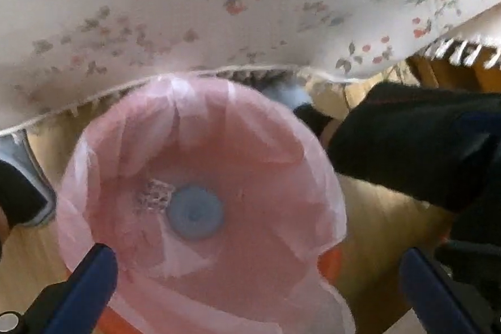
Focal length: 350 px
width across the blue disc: 8 centimeters
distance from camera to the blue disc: 49 centimeters
